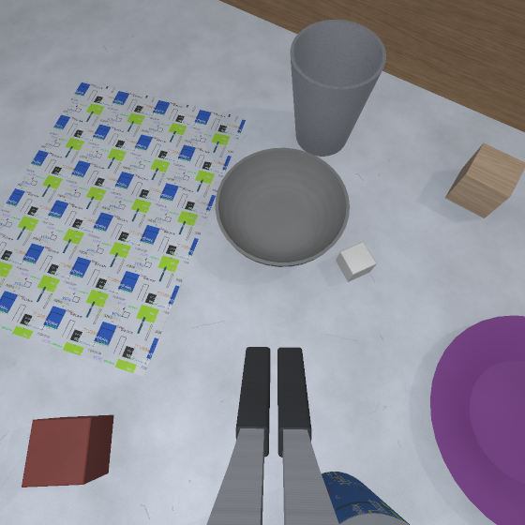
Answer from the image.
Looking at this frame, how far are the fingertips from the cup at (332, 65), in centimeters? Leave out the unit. 33.3
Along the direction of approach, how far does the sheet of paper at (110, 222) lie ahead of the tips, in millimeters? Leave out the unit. 249
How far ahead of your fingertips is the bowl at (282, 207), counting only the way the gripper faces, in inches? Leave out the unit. 10.2
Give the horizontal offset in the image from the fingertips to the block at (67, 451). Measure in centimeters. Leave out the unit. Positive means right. -14.6
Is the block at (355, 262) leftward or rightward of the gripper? right
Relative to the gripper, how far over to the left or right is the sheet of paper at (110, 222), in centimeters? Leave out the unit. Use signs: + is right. -16.9
